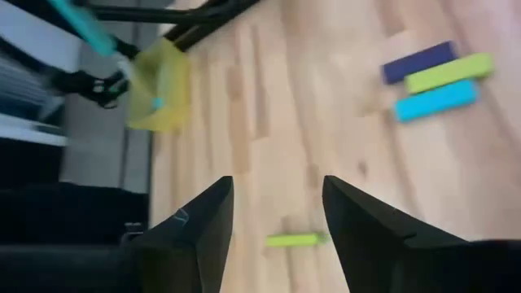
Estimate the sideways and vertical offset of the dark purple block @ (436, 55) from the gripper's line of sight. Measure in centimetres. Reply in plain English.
The end effector points straight at the dark purple block @ (436, 55) after shifting 19.3 cm right and 4.5 cm up.

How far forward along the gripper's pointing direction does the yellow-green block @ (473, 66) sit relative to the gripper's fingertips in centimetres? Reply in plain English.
The remaining forward travel before the fingers are even with the yellow-green block @ (473, 66) is 19.4 cm.

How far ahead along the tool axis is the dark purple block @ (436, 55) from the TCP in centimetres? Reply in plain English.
In the gripper's forward direction, the gap from the tips to the dark purple block @ (436, 55) measures 22.2 cm.

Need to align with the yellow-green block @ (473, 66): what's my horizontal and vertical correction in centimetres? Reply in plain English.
In the plane at right angles to the fingers, the tool must move to align with the yellow-green block @ (473, 66) by 21.6 cm right and 3.5 cm up.

